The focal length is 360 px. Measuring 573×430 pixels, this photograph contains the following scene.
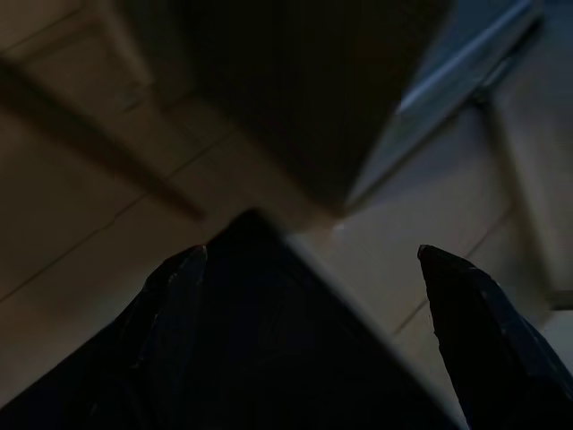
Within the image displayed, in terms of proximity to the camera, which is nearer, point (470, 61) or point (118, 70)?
point (470, 61)

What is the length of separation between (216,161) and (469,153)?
56.6 cm

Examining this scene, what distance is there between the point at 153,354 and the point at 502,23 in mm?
667

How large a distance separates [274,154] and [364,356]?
16.57 inches

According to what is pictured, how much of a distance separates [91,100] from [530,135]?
0.990 meters

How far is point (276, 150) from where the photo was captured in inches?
27.94

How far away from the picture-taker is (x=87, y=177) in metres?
0.778

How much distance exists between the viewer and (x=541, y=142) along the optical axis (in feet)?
2.549

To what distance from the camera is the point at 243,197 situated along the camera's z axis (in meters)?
0.758

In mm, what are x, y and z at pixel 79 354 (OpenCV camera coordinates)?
(-379, 254, 649)

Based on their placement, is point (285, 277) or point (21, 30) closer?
point (285, 277)

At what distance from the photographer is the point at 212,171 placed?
781 mm

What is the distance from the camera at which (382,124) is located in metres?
0.364

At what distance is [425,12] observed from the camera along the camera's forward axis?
9.18 inches

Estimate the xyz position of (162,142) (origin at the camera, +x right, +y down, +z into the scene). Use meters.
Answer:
(-0.278, -0.161, 0.799)

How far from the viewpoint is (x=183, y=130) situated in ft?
2.656

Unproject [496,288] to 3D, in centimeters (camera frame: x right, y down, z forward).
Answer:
(4.6, 1.6, 7.9)

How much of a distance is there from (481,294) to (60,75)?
3.299 feet

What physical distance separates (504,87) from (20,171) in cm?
106.6

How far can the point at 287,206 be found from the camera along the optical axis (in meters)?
0.743
